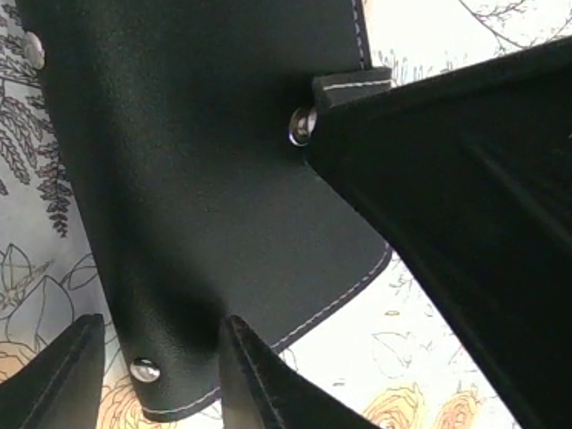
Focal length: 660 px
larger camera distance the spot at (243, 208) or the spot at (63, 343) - the spot at (243, 208)
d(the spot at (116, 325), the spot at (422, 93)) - 0.081 metres
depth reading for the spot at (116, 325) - 0.145 metres
